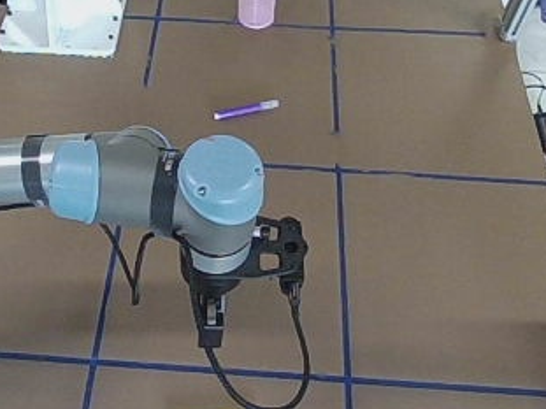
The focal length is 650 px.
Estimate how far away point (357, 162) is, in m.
1.254
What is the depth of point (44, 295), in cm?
109.0
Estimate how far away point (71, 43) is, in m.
1.417
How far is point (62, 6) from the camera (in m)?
1.389
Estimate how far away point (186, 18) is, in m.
1.487
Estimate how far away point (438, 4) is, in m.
1.515
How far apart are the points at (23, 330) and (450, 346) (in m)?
0.690
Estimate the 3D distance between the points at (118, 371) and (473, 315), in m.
0.585
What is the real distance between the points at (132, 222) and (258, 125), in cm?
75.2
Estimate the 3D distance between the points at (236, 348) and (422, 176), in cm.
49.4
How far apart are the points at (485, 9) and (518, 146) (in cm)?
40.3
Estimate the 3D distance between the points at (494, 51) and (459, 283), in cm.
59.3
